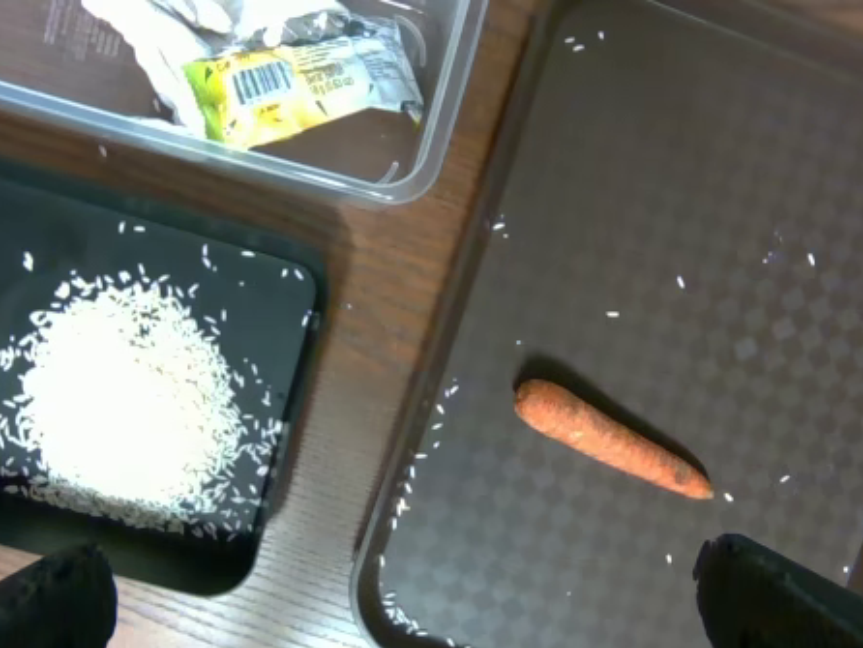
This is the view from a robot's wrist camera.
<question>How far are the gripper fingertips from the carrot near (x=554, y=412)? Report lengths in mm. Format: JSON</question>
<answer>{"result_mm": 250}</answer>
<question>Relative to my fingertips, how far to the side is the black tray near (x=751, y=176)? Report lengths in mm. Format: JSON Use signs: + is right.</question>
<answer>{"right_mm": 199}</answer>
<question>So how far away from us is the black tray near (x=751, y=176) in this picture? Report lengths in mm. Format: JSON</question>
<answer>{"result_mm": 354}</answer>
